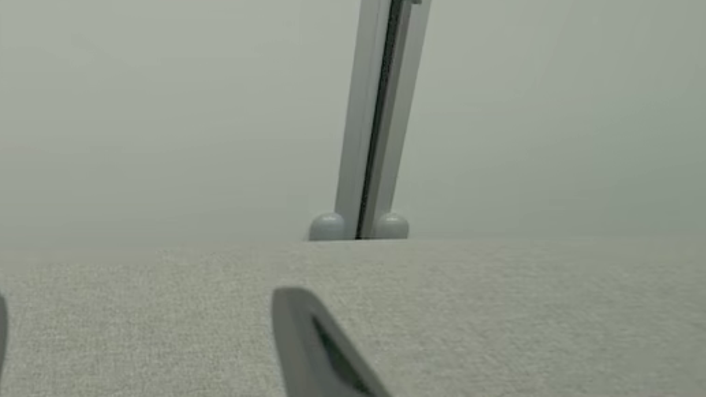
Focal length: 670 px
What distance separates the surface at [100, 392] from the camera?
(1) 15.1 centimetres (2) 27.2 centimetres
(2)
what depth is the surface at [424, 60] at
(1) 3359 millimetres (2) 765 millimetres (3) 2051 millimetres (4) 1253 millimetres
(2)
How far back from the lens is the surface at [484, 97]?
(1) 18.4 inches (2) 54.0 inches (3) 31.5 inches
(3)
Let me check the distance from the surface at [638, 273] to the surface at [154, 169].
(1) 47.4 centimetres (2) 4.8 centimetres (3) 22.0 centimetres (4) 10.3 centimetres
(1)
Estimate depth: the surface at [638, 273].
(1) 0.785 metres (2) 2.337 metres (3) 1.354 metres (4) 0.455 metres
(4)
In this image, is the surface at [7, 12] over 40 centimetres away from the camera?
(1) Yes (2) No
(1)
